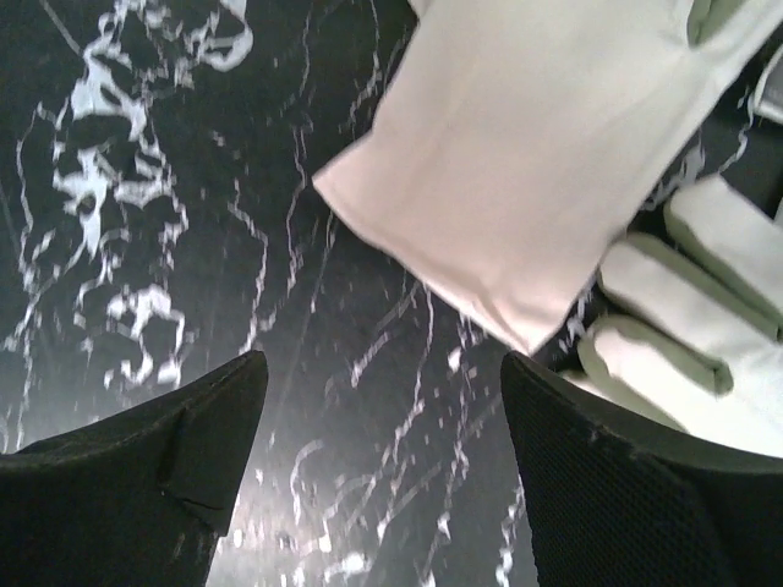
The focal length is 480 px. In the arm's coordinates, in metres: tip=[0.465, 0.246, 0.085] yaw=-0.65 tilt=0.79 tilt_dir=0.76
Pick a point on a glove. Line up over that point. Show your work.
Glove: pixel (691, 360)
Going straight down, the gripper lands at: (363, 330)
Error right in the picture ≈ 0.154 m
Error up in the picture ≈ -0.015 m
Picture right, in the arm's axes = (cos(yaw), sin(yaw)) = (cos(-0.65), sin(-0.65)) = (0.796, -0.605)
Picture up, in the arm's axes = (-sin(yaw), cos(yaw)) = (0.605, 0.796)
Move = error right · picture right + error up · picture up = 0.154 · (0.796, -0.605) + (-0.015) · (0.605, 0.796) = (0.114, -0.105) m
Target = tip + move = (0.465, 0.246) + (0.114, -0.105) = (0.579, 0.141) m
Distance to move = √(0.114² + (-0.105)²) = 0.155 m
Lined up before moving (within 0.02 m)? 0.155 ≥ 0.02, so no
